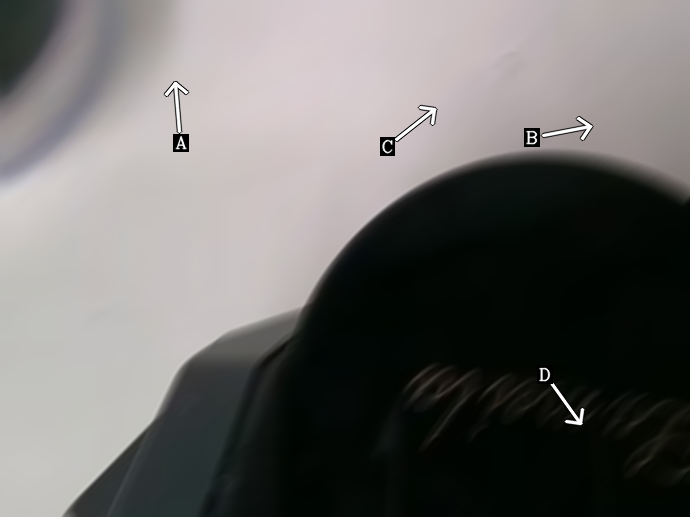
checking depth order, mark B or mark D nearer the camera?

Mark D

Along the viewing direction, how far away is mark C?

12.3 cm

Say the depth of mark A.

12.8 cm

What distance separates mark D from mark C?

6.5 cm

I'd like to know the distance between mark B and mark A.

6.4 cm

